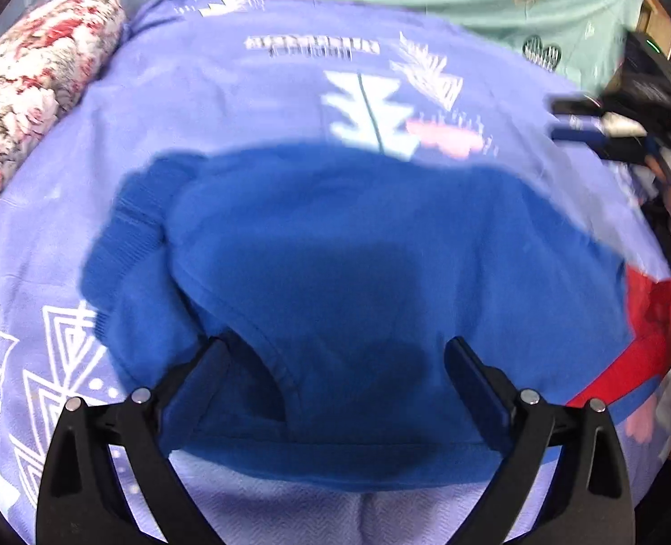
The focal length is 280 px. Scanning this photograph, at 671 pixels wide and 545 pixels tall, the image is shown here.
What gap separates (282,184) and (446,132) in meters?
0.20

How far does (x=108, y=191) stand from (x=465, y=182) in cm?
25.8

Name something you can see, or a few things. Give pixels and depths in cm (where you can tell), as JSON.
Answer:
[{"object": "floral pillow", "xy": [28, 92]}, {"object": "purple printed bedspread", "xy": [227, 101], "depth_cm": 21.1}, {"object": "blue pants", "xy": [357, 263], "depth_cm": 11.9}]

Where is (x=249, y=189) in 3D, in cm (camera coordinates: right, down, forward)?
(-3.9, -3.7, 11.6)

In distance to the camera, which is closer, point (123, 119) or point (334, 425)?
point (334, 425)

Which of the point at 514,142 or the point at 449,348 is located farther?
the point at 514,142

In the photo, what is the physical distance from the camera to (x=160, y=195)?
10.8 cm

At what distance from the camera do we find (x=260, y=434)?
0.319 feet

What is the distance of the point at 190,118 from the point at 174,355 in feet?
0.69

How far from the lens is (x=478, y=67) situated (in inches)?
12.88

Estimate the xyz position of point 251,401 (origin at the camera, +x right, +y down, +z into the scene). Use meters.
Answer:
(-0.034, 0.054, 0.103)

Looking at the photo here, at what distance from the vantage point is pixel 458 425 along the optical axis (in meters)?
0.11

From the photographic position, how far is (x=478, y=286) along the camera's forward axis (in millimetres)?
135

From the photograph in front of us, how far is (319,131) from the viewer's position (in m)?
0.20

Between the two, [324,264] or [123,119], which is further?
[123,119]

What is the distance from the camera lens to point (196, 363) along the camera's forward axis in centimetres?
8.4

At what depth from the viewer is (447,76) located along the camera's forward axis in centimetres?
29.1

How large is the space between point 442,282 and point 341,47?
12.76 inches
